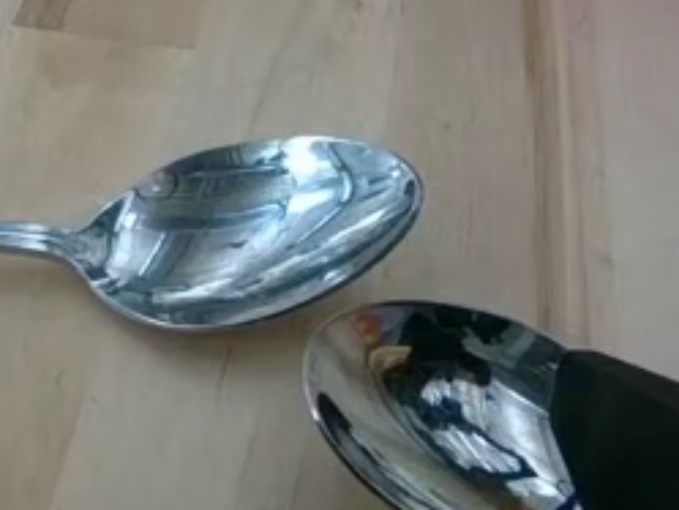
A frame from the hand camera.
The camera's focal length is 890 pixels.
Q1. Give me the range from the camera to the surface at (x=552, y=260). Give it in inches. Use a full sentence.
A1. From the viewpoint of this photo, the surface at (x=552, y=260) is 6.9in away.

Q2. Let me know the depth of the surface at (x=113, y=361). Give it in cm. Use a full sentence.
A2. The range from the camera to the surface at (x=113, y=361) is 15.1cm.

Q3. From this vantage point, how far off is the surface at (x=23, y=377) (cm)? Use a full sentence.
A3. Relative to the camera, the surface at (x=23, y=377) sits at a depth of 14.7cm.

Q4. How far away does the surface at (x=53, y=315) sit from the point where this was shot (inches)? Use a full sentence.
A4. From where the picture was taken, the surface at (x=53, y=315) is about 6.1in away.

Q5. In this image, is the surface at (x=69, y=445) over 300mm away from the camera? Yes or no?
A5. no

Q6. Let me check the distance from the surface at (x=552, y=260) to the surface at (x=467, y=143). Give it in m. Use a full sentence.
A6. In the real scene, the surface at (x=552, y=260) and the surface at (x=467, y=143) are separated by 0.031m, point to point.

